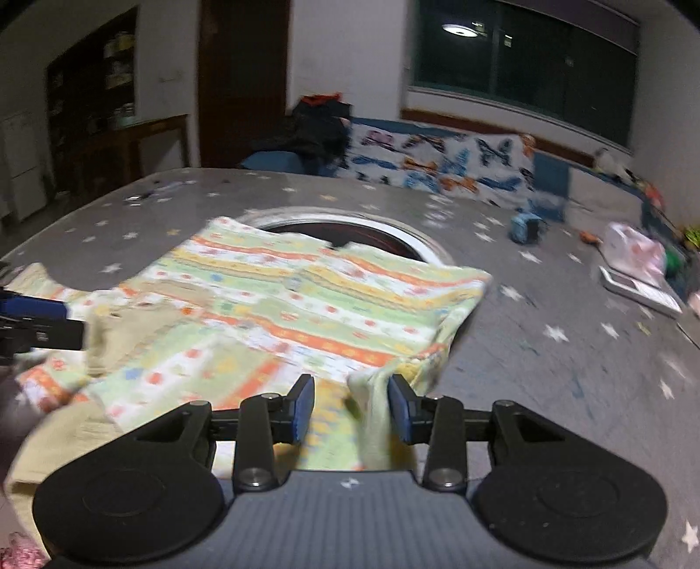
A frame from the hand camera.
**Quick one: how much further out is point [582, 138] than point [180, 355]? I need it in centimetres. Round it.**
Approx. 170 centimeters.

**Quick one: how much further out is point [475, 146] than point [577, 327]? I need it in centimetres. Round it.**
Approx. 138 centimeters.

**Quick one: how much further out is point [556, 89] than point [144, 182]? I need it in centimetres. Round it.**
Approx. 127 centimeters.

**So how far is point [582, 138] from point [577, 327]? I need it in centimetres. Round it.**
Approx. 269 centimeters.

